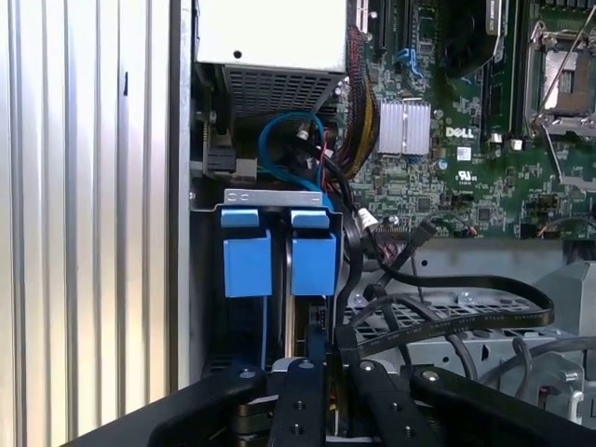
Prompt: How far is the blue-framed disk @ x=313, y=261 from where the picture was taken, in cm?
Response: 16.8 cm

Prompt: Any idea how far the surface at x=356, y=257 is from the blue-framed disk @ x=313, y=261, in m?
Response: 0.044 m

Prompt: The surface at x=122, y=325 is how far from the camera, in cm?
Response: 30.8 cm

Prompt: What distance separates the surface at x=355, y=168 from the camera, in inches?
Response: 9.6 in

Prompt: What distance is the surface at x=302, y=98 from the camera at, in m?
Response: 0.192 m

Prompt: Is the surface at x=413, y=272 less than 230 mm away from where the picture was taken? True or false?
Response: false

